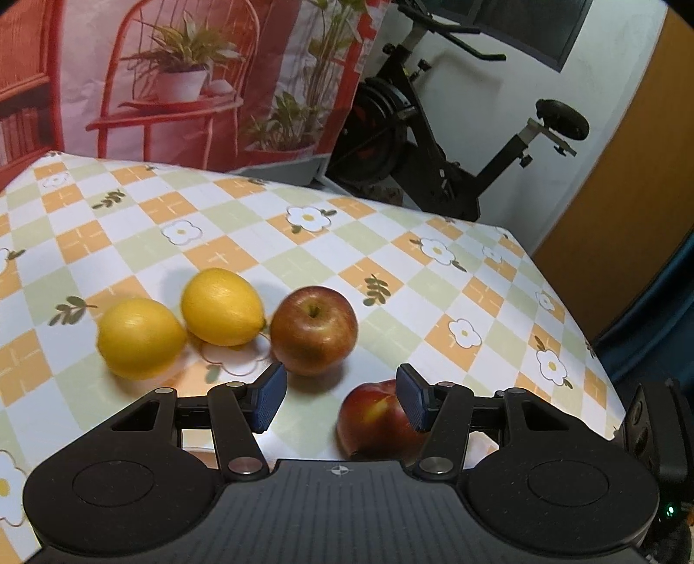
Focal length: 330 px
- Does the width of the red apple at [314, 324] exceed 12 centimeters?
= No
- checking depth order, the red apple at [314, 324] or the exercise bike at [374, 149] nearer the camera?
= red apple
- what is distance between the red apple at [314, 324] and the exercise bike at [374, 149]
I need it in centimetres. Leave out the unit.
= 122.2
